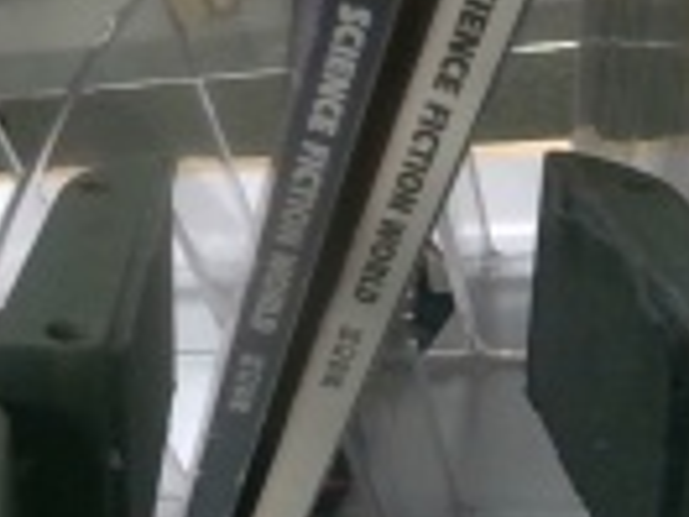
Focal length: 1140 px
Between the surface at (670,268) and the surface at (441,420), the one lying at greater depth is the surface at (441,420).
The camera sees the surface at (493,472) at a depth of 324 millimetres.
Judging by eye, the surface at (409,49) is 104 millimetres from the camera.
Measured in 3D, the distance from the surface at (441,420) to the surface at (96,378) is 271 millimetres.
